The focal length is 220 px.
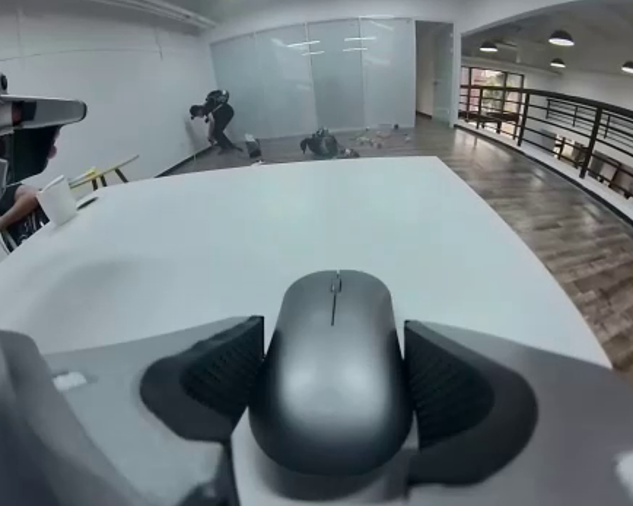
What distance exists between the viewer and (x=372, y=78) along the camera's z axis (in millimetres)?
3216

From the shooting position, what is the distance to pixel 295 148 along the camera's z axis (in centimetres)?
323.5

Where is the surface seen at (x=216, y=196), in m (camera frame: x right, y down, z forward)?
(-0.145, -0.079, 0.297)

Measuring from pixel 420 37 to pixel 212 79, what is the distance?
4671 millimetres

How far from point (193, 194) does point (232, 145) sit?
405.1 centimetres

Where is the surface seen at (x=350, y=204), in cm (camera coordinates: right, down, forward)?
(3.9, -5.4, 24.1)

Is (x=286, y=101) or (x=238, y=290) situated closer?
(x=238, y=290)

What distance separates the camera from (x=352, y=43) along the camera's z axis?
283.8 centimetres

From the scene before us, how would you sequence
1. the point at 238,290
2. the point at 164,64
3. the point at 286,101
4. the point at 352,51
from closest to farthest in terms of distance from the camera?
the point at 238,290
the point at 164,64
the point at 352,51
the point at 286,101

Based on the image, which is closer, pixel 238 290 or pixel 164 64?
pixel 238 290

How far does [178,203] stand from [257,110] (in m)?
4.575

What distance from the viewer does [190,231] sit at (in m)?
0.238

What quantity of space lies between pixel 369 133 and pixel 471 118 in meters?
2.856

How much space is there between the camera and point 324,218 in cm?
22.8

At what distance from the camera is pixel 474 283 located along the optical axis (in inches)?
5.56

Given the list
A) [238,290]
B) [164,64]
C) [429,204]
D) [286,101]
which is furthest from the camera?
[286,101]

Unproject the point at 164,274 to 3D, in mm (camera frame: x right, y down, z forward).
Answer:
(-142, 24, 187)

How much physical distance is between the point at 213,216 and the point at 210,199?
55 mm

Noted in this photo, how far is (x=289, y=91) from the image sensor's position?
3.530 m

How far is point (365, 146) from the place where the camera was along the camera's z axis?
2.912 meters

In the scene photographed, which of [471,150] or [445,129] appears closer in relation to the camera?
[471,150]

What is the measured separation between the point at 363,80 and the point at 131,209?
4.442m

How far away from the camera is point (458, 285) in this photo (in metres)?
0.144
